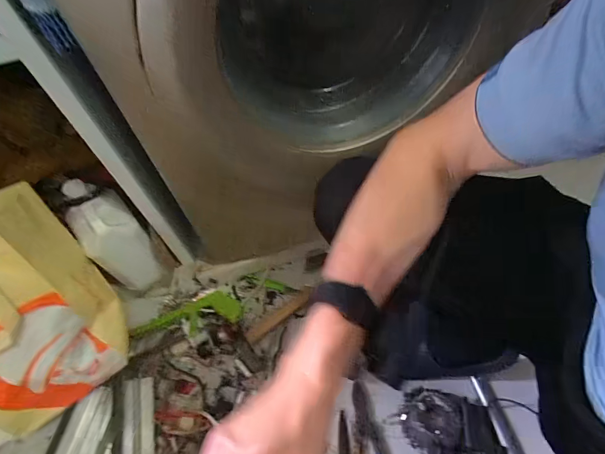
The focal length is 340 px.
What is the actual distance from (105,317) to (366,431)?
52.6 centimetres

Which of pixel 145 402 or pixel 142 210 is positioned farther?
pixel 145 402

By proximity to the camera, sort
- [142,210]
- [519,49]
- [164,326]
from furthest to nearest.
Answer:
1. [164,326]
2. [142,210]
3. [519,49]

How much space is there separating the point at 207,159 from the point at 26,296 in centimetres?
32.6

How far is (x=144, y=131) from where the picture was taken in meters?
0.464

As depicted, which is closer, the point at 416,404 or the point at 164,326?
the point at 416,404

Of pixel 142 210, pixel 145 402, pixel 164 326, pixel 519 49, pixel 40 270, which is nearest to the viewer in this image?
pixel 519 49

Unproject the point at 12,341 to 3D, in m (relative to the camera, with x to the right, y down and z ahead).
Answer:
(-0.405, 0.161, 0.476)

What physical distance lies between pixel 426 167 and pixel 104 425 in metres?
0.763

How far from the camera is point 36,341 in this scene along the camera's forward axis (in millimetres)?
519

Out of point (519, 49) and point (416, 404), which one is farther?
point (416, 404)

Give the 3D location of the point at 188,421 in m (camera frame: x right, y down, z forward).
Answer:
(-0.221, 0.377, 0.660)

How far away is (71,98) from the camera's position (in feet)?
1.407

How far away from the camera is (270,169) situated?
0.528 meters

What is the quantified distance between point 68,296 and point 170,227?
19.5cm

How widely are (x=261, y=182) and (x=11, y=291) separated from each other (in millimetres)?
382

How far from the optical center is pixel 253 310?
0.786m

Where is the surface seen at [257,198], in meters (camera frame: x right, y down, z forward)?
(-0.078, -0.049, 0.585)

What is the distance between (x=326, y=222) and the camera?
1.480ft

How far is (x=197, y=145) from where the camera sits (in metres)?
0.481

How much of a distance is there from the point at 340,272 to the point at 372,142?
0.325 meters

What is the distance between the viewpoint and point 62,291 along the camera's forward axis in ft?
1.754

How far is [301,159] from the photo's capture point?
53.0 centimetres
